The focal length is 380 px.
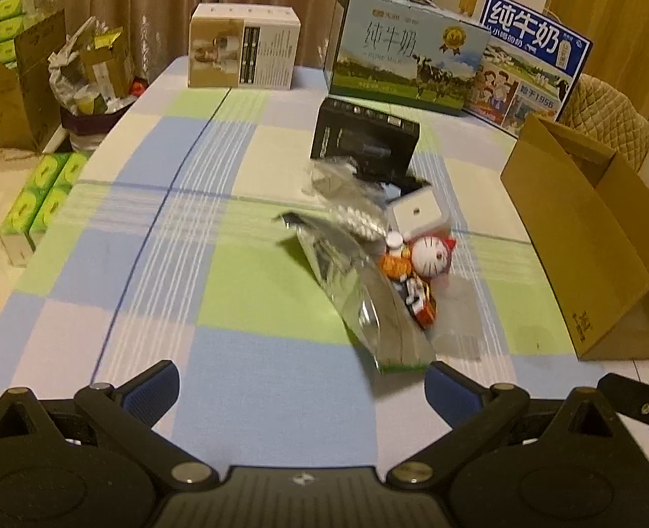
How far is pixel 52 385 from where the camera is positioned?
22.9 centimetres

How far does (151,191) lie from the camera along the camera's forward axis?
40.0 cm

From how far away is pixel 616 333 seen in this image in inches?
12.13

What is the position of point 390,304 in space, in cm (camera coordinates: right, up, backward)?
(5.0, -3.1, -28.4)

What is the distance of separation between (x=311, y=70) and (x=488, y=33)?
0.375 meters

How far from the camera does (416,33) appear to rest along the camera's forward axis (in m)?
0.566

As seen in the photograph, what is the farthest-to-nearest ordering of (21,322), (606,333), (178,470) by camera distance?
1. (606,333)
2. (21,322)
3. (178,470)

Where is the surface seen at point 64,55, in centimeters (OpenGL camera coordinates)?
(-75.0, 62.3, -78.7)

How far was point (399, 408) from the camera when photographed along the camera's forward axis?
284mm

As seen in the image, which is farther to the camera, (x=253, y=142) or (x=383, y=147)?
(x=253, y=142)

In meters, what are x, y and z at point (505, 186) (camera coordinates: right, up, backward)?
(0.295, 0.127, -0.557)

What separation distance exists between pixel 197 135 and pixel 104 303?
0.294m

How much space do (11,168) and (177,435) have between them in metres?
1.027

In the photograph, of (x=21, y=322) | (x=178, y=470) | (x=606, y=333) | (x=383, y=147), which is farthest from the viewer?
(x=383, y=147)

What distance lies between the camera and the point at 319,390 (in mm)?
283

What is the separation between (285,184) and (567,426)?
41.8 centimetres

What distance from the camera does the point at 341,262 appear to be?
305mm

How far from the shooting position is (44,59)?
2.643ft

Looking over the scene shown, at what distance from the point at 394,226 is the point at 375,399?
19.6 centimetres

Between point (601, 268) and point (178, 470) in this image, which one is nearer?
point (178, 470)

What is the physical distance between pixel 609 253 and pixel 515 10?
1.765 ft

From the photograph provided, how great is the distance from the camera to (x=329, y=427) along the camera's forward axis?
0.864ft

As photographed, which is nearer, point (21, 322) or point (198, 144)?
point (21, 322)
